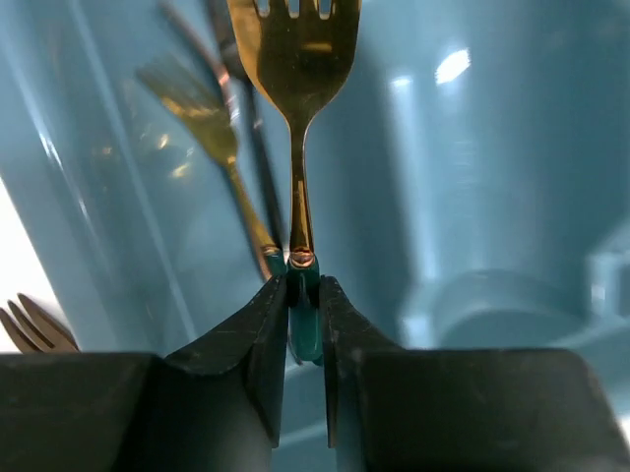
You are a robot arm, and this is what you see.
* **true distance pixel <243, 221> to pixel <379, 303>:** 9.6cm.
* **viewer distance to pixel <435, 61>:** 21.2cm.
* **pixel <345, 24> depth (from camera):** 11.0cm.
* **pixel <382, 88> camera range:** 20.3cm.
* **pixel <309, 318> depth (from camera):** 14.1cm.
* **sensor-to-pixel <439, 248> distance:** 24.1cm.
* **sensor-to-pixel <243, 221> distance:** 21.7cm.
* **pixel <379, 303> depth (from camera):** 23.7cm.
